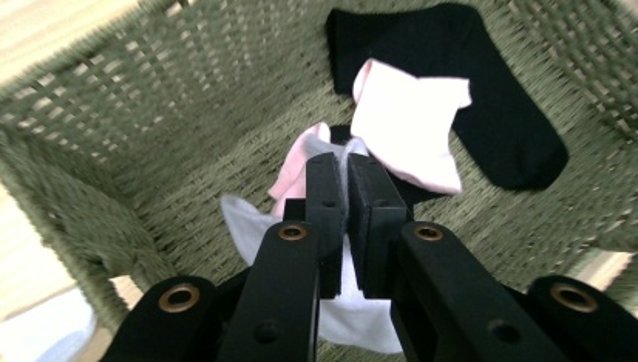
[request] The basket near <107, 144> — depth (cm)?
[reply] Depth: 22.3 cm.
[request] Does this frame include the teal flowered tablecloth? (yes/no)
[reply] No.
[request] What's the depth to pixel <427, 136> (cm)?
[reply] Approximately 26.6 cm.
[request] Point to a pink sock, then give the depth in cm.
[reply] <408, 124>, 26.7 cm
[request] please estimate depth for pixel <587, 23>
I need it in cm.
[reply] Roughly 27.1 cm from the viewpoint.
[request] How far does the black sock near <485, 98> lie from the point of view of this shot (cm)?
[reply] That's 29.1 cm.
